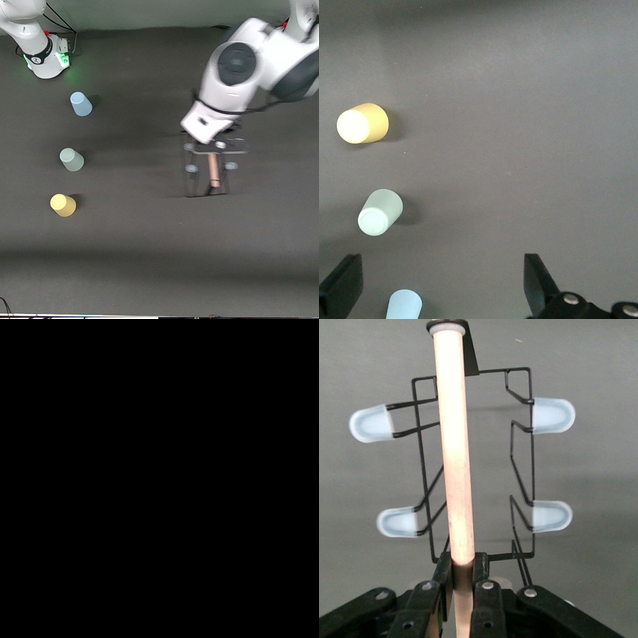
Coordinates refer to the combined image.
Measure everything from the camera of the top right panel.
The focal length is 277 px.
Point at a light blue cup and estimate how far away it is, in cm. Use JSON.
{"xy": [404, 314], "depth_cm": 56.8}
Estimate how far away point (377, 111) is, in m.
0.516
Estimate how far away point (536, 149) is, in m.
0.559
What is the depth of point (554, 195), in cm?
58.2
